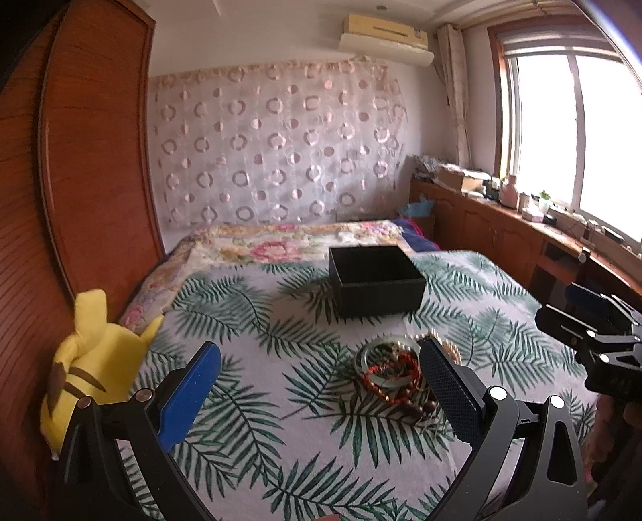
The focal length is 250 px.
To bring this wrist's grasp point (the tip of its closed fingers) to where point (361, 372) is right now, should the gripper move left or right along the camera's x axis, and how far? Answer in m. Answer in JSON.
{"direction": "right", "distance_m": 0.045}

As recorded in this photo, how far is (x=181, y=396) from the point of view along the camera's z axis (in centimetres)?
7.0

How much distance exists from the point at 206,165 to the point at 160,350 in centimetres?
200.4

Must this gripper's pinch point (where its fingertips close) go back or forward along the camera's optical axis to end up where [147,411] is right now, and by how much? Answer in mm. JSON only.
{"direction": "back", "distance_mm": 76}

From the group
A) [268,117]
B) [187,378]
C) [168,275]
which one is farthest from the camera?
[268,117]

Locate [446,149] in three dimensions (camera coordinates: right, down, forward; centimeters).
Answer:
(122.3, -119.6, 195.8)

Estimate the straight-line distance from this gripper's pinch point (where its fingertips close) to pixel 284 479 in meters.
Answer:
0.150

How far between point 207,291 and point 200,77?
6.993 feet

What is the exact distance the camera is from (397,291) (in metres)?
0.330

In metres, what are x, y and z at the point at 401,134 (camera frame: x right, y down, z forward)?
(0.754, -1.285, 1.956)

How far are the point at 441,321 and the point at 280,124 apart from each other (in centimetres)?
202.2

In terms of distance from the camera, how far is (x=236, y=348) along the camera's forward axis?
0.295 m

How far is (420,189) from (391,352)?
214.6 cm

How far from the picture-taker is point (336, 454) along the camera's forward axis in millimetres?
180

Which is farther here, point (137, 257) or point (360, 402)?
point (137, 257)

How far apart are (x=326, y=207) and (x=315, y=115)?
85.1 centimetres

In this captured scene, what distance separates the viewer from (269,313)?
0.359m

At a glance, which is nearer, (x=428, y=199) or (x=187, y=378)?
(x=187, y=378)

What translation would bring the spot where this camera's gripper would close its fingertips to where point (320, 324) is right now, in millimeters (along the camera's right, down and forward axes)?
(0, 37, 209)

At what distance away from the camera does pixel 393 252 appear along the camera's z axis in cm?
43.2

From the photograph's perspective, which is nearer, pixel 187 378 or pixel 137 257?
pixel 187 378

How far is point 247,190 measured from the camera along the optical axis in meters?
2.001

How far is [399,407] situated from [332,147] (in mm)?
2119

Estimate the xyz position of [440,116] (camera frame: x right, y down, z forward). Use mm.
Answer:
(1203, -1566, 1901)

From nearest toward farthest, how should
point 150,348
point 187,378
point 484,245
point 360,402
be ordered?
point 187,378 → point 360,402 → point 150,348 → point 484,245

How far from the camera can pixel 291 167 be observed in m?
1.978

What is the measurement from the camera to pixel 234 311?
0.360 meters
